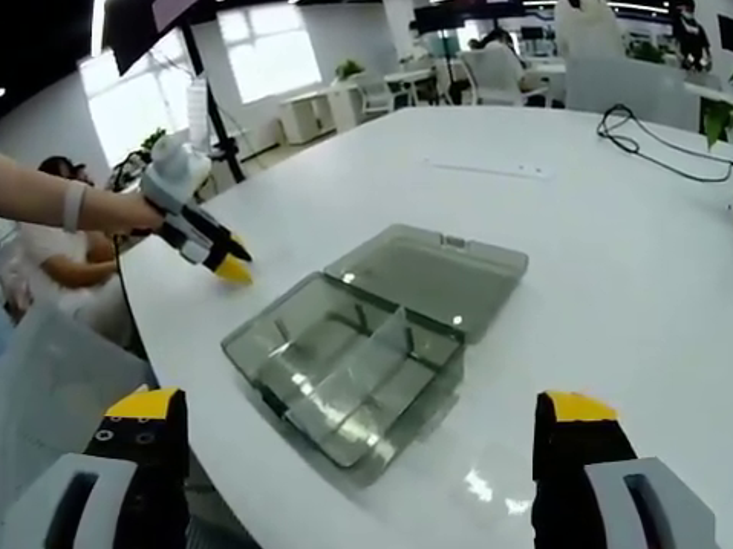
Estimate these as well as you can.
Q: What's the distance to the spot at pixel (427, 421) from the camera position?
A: 20.5 centimeters.
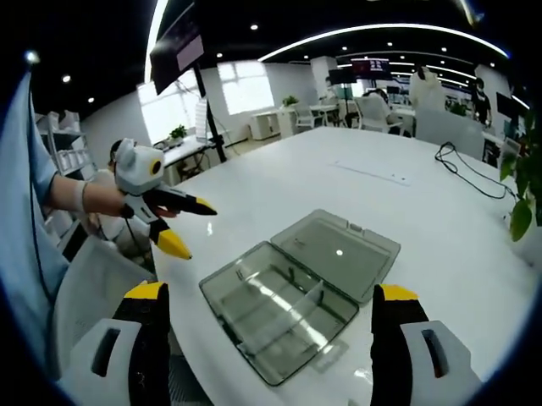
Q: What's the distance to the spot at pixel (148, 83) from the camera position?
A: 287.7 centimeters.
